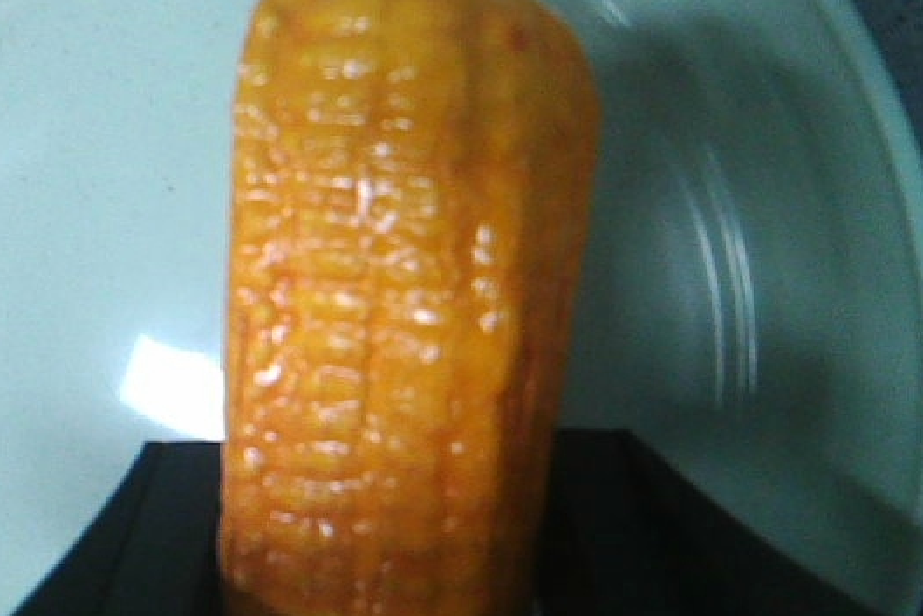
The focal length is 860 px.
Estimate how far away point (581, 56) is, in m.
0.099
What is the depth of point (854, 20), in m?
0.121
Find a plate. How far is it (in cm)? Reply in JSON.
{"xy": [28, 32], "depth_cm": 15.2}
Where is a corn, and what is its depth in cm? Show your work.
Position in the image: (416, 119)
Endpoints: (227, 311), (567, 323)
Size in the image = √((567 - 227)² + (323 - 311)²) = 340 px
True size ≈ 3.8 cm
Depth = focal length × true size / size in the image = 860 × 3.8 / 340 = 9.6 cm
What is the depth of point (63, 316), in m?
0.152
